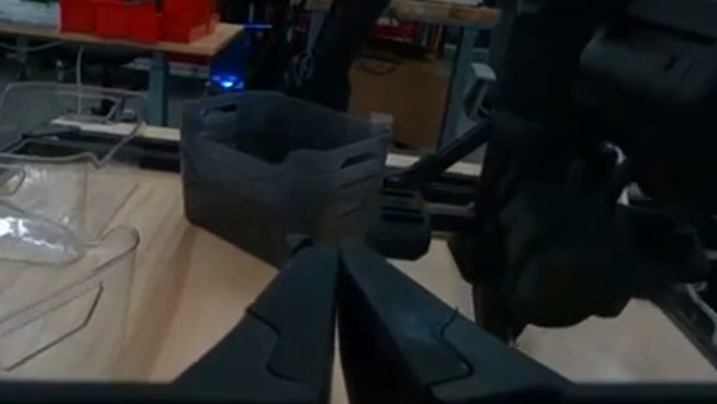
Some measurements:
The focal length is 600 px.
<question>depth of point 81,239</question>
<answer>22.0 in.</answer>
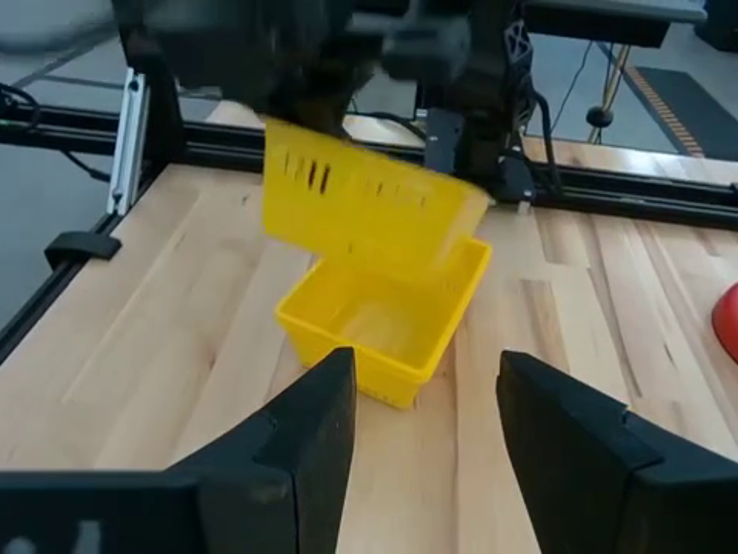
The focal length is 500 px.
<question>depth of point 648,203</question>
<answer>22.1 in.</answer>
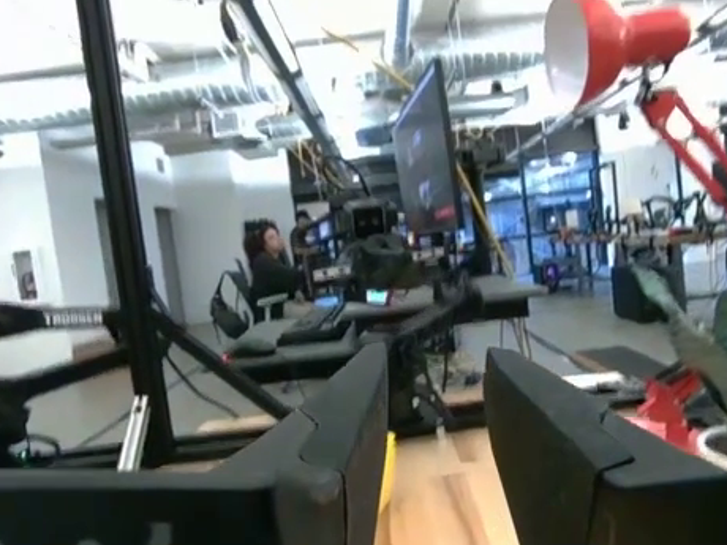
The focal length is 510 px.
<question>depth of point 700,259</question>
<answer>187.1 in.</answer>
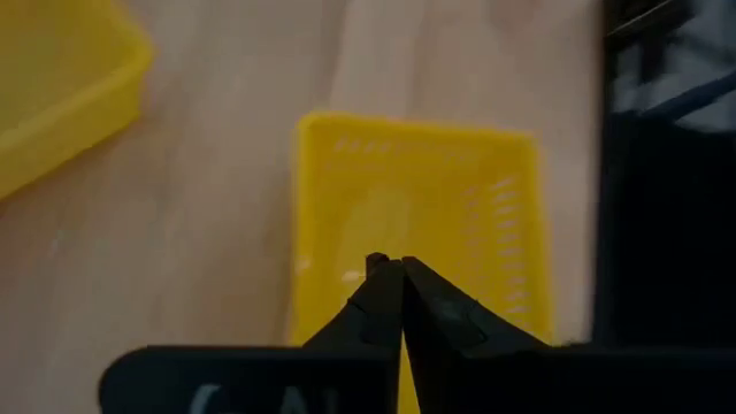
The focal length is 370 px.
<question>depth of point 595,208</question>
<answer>11.3 in.</answer>
